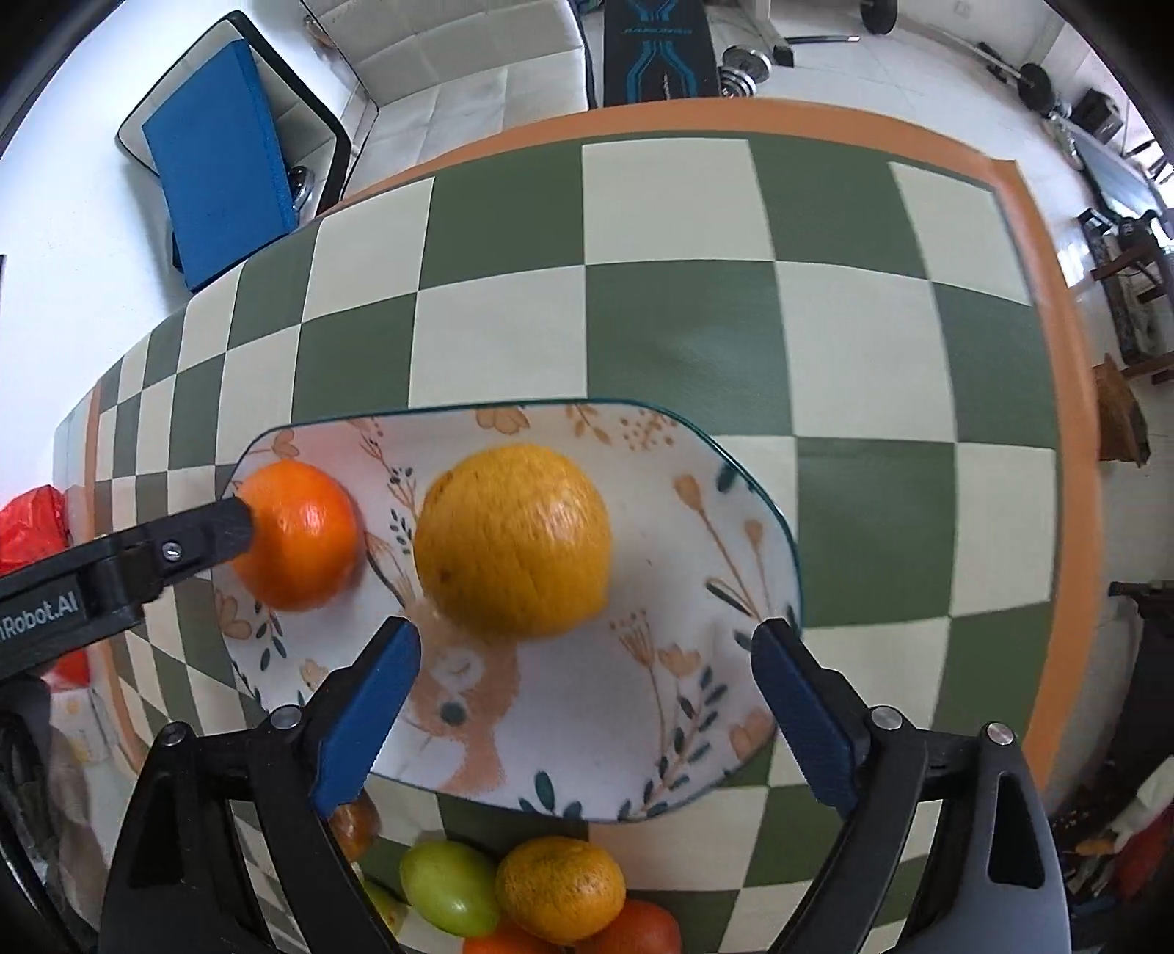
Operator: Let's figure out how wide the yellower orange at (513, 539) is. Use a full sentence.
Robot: Edge to edge, the yellower orange at (513, 539) spans 5.6 cm.
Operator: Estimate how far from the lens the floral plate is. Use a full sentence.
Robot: Seen from the camera, the floral plate lies at a depth of 15.7 cm.
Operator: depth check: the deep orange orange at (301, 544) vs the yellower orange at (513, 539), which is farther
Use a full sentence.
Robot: In this photo, of the deep orange orange at (301, 544) and the yellower orange at (513, 539), the more distant one is the deep orange orange.
